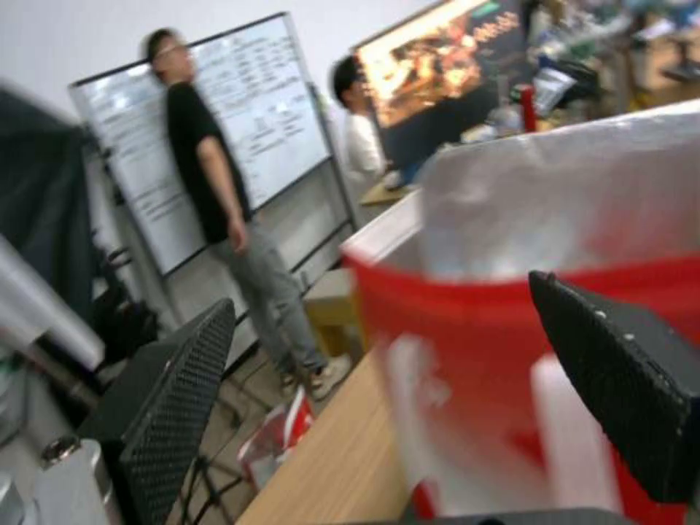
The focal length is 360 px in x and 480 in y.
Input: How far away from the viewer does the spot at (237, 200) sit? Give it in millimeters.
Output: 1743
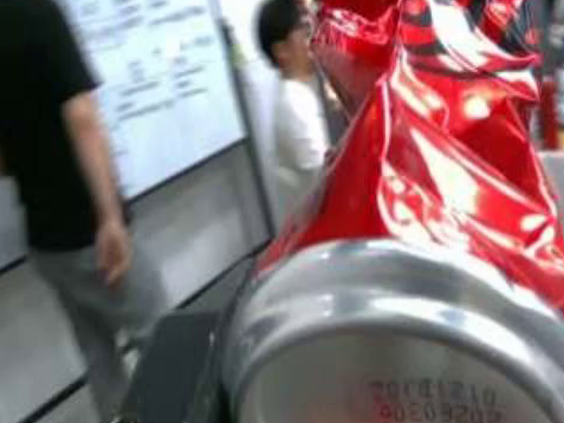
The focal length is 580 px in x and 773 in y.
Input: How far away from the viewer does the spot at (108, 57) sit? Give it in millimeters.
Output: 2526
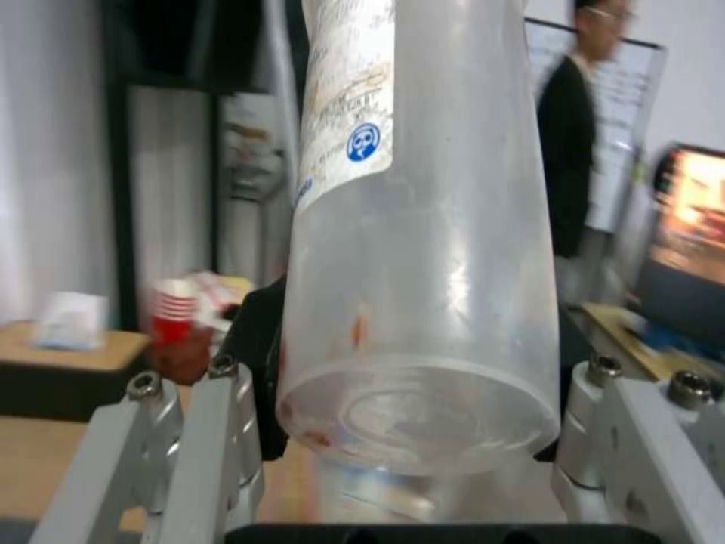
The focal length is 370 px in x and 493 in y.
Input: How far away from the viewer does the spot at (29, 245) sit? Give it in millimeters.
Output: 698
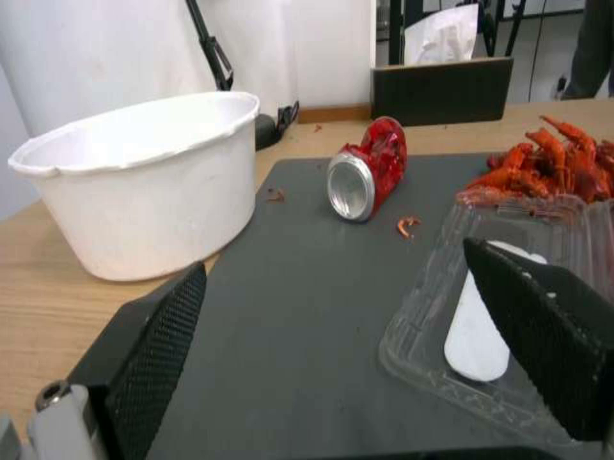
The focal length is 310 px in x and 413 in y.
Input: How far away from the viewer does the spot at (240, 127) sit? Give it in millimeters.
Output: 276
